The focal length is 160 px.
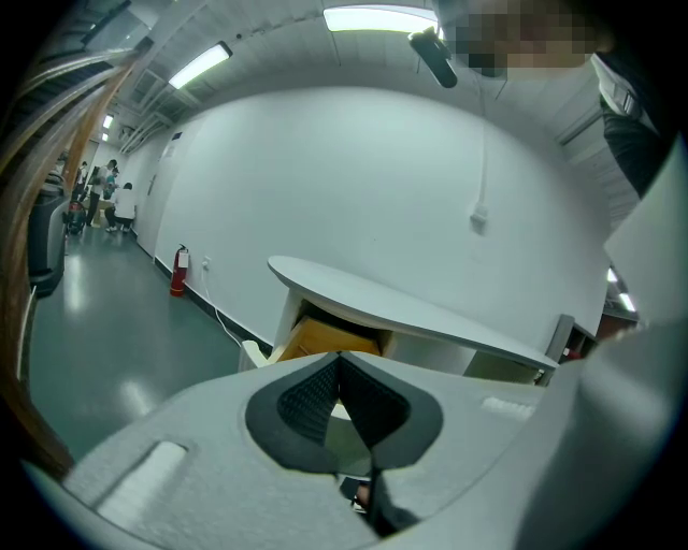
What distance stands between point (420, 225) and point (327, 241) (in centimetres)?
54.0

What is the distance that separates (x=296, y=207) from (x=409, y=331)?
37.74 inches

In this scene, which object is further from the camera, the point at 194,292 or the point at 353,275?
the point at 194,292

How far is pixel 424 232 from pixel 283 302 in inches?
37.39

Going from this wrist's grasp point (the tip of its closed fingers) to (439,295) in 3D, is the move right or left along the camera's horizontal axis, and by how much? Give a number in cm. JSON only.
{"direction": "right", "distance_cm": 52.9}

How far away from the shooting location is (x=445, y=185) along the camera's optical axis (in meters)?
0.795

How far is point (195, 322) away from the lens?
3.379ft

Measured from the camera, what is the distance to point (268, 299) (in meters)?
1.023

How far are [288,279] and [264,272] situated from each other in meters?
0.840

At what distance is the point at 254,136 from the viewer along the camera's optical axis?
1043mm

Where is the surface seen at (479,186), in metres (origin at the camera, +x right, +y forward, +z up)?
(0.854, 0.754, 0.544)

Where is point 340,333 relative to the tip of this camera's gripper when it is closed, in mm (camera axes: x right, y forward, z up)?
(-15, 336, -119)

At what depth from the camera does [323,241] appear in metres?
0.933

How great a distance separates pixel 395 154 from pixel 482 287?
96.1 cm

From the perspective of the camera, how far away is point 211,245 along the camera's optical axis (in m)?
1.127

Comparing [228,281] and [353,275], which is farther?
[228,281]

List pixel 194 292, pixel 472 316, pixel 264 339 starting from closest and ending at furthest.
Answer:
pixel 472 316 < pixel 264 339 < pixel 194 292

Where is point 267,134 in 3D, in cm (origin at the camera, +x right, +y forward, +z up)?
(-62.4, 101.8, 114.8)

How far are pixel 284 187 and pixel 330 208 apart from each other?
381 millimetres

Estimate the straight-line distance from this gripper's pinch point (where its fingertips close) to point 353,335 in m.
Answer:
0.354

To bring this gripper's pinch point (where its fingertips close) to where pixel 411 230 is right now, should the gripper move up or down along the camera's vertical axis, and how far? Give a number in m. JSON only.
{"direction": "up", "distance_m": 0.293}

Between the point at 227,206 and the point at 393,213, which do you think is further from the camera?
the point at 227,206

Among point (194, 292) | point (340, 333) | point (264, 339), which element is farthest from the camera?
point (194, 292)

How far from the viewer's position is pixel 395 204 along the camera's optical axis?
0.853 m

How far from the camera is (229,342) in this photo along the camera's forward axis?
1012 millimetres

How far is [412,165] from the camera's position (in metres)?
0.827

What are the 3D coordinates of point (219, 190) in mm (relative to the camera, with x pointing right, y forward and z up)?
(-1060, 1107, 717)
